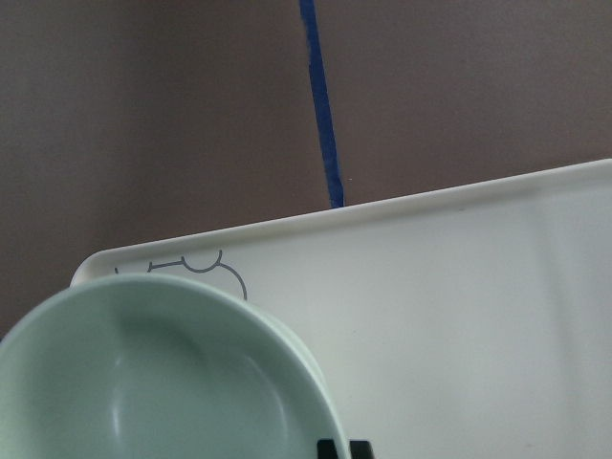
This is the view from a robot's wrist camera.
Question: Along the viewing direction, how far away is the spot at [160, 404]? Reply in plain English.
Answer: The depth of the spot at [160, 404] is 0.200 metres.

Question: depth of the spot at [435, 185]
Reply in plain English.
Answer: The camera sees the spot at [435, 185] at a depth of 0.268 metres.

Question: Could you check which is nearer to the camera, the spot at [39, 37] or the spot at [259, 132]? Reply in plain English.
Answer: The nearer to the camera, of the spot at [39, 37] and the spot at [259, 132], is the spot at [259, 132].

